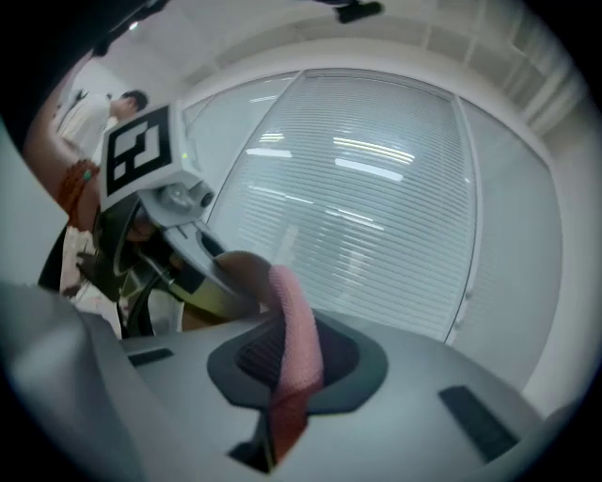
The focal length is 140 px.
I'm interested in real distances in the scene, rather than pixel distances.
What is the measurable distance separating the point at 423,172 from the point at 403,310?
469mm

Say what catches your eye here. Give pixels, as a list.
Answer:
- cloth (293,344)
- bowl (236,274)

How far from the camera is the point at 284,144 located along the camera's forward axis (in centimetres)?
55.7

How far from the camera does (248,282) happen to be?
12.4cm

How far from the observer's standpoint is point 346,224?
438 mm

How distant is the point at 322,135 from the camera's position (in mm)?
516

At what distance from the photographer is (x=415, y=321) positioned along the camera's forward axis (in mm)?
325

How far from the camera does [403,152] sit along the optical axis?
0.414 m

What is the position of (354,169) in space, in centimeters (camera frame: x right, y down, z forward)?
(18.7, -24.3, 45.6)

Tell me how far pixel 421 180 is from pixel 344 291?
0.463 metres

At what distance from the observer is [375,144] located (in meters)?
0.448

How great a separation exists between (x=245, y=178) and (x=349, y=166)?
44.2 centimetres

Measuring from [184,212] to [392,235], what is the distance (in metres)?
0.480

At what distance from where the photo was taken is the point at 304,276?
1.478ft

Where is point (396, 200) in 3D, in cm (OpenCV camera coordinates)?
(30.9, -12.2, 40.2)

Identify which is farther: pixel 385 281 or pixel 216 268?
pixel 385 281

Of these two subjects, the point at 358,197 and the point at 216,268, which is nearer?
the point at 216,268

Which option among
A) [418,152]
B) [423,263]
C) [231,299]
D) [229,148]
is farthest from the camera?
[229,148]
